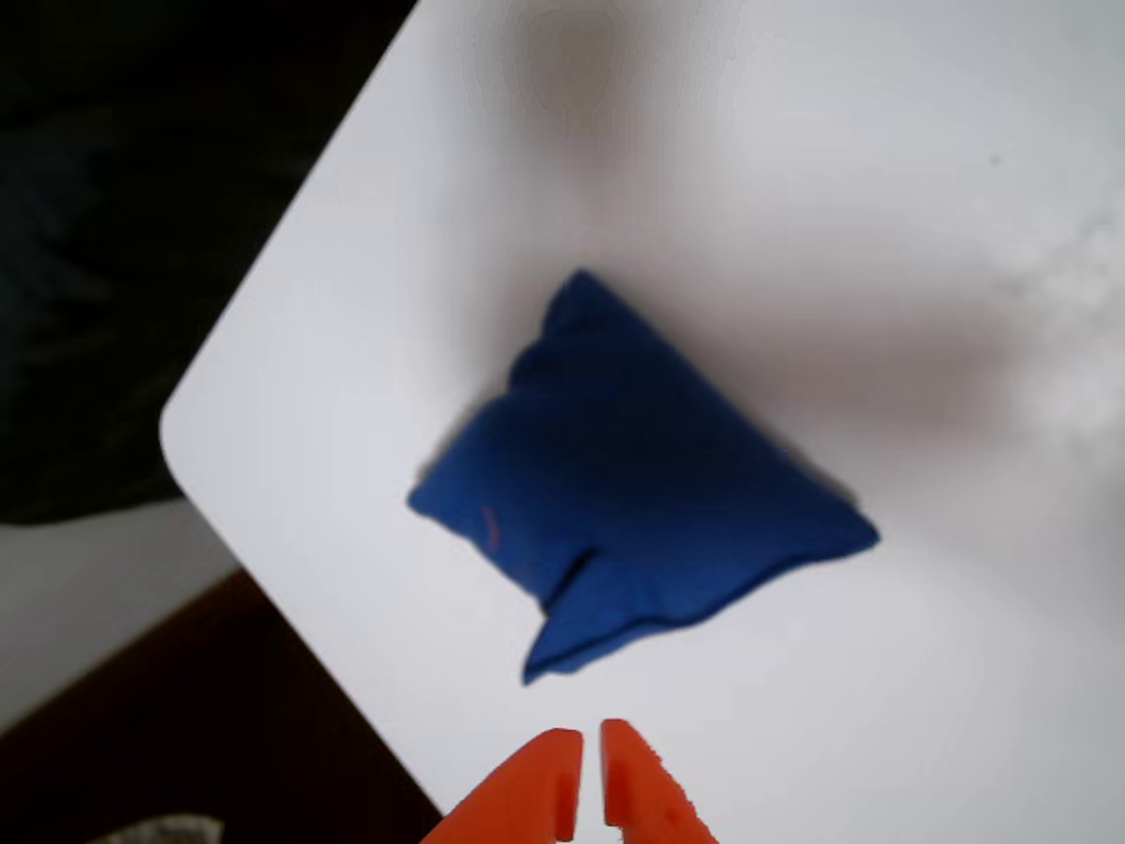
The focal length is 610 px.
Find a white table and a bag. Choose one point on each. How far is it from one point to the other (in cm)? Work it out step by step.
White table: pixel (914, 210), depth ≈ 14.4 cm
Bag: pixel (644, 486), depth ≈ 17.2 cm
Gap in the image plane ≈ 9.0 cm
Depth gap = 17.2 - 14.4 = 2.8 cm
Distance = √(gap in the image plane² + depth gap²) = √(9.0² + 2.8²) = 9.4 cm
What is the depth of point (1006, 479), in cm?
15.6
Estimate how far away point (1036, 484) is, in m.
0.154
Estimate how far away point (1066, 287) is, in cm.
13.8
